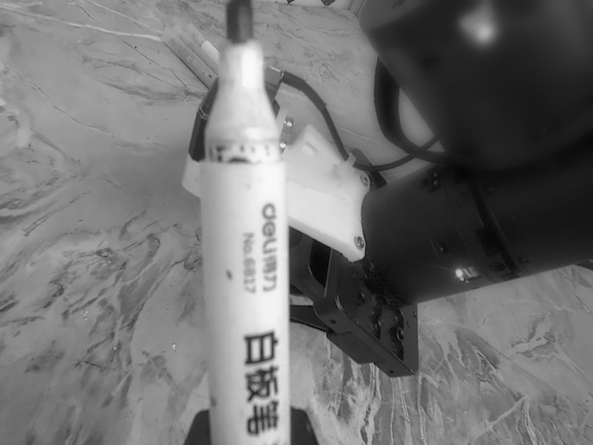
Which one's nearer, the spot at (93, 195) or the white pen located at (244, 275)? white pen located at (244, 275)
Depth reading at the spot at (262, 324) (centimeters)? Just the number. 6.3
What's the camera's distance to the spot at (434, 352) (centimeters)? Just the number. 33.7
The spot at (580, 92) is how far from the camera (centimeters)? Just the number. 11.4
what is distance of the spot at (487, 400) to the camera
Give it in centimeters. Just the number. 33.1
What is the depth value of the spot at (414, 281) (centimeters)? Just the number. 17.8
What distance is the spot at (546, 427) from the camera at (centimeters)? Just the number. 34.1
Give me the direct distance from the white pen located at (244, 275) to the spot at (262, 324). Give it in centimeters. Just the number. 0.8
